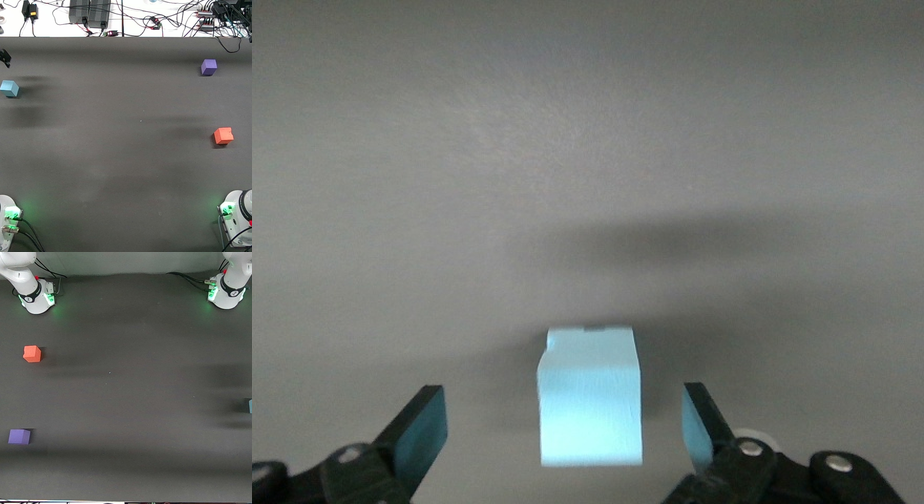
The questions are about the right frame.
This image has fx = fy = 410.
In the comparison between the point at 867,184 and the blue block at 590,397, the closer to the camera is the blue block at 590,397.
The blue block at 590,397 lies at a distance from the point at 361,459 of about 14 centimeters.
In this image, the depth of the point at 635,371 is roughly 22 centimeters.
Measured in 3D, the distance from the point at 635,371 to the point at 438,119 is 20 centimeters.
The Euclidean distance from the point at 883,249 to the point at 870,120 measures 8 centimeters.
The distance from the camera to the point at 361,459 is 10 centimeters.
